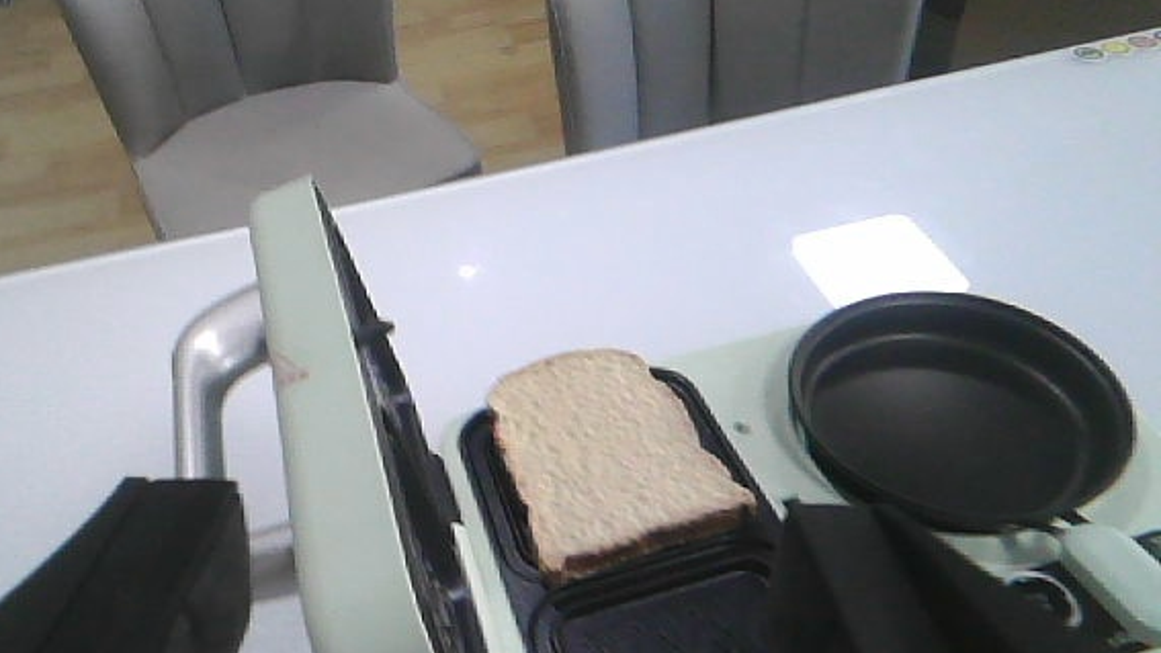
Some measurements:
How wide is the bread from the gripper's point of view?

Approx. 9.6 centimetres

